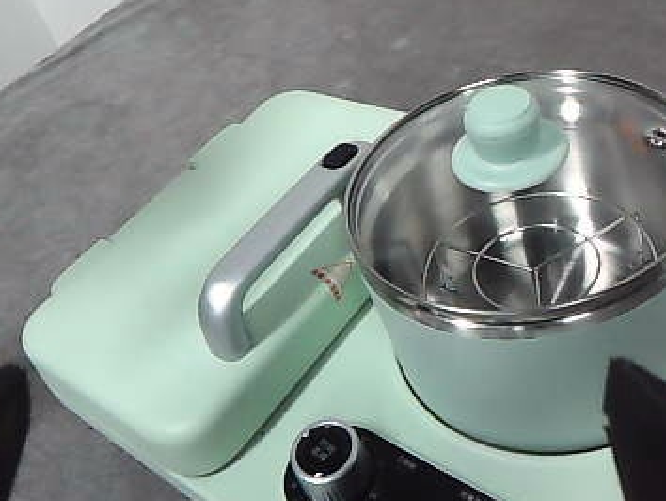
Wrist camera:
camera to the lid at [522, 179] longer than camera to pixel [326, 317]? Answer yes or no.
no
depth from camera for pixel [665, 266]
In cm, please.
approximately 31.9 cm
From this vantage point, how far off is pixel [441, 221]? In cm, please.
approximately 39.8 cm
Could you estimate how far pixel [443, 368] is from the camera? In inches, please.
approximately 14.4 in
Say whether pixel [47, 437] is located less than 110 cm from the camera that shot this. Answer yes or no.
yes
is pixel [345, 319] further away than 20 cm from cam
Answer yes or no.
yes
